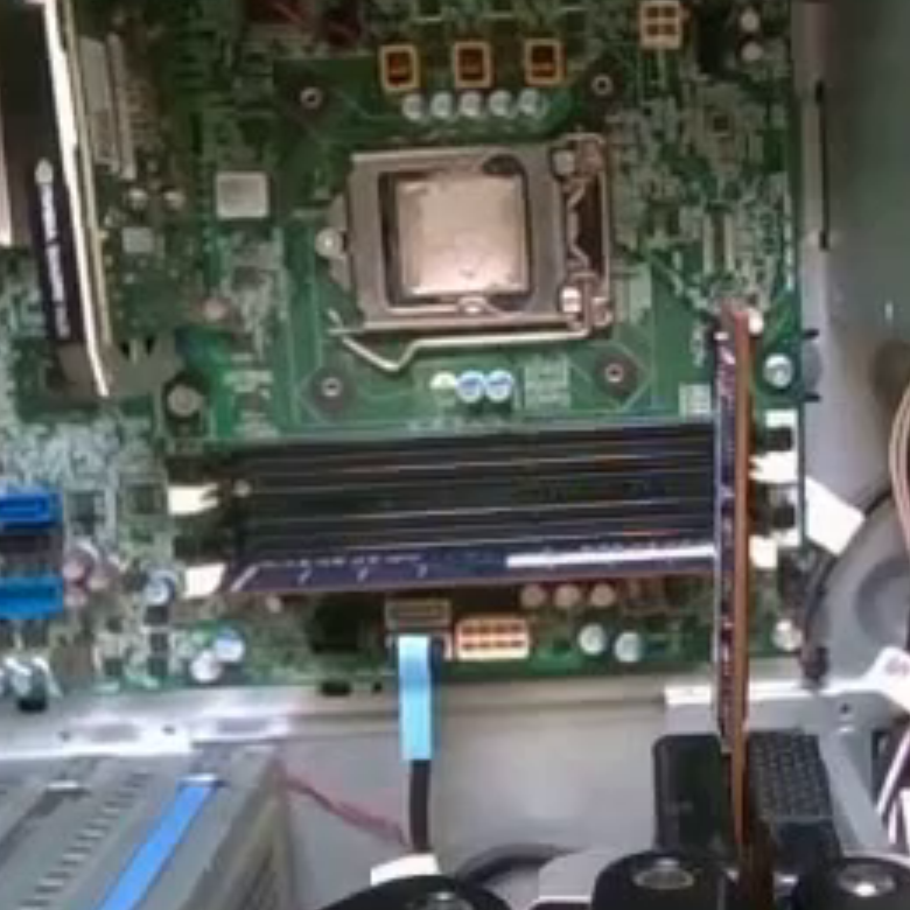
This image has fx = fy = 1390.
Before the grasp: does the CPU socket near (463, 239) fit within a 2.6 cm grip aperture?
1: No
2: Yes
1
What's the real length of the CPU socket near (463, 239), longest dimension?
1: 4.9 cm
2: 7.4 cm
2
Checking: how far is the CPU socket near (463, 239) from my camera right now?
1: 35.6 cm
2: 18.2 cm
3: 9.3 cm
1
